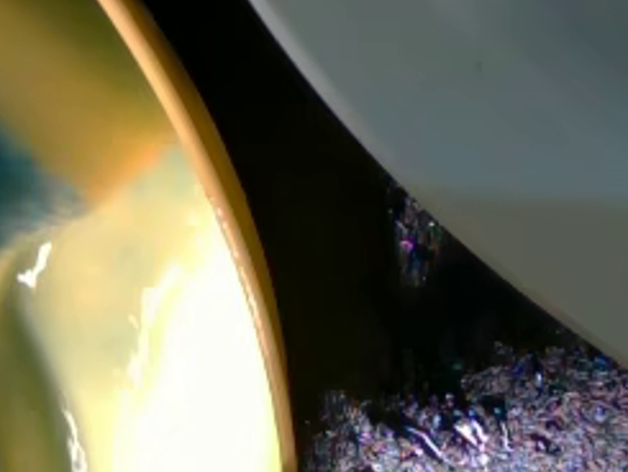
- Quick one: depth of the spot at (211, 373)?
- 10.7 cm
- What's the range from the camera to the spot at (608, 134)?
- 7.8 cm
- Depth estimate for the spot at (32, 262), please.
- 10.8 cm
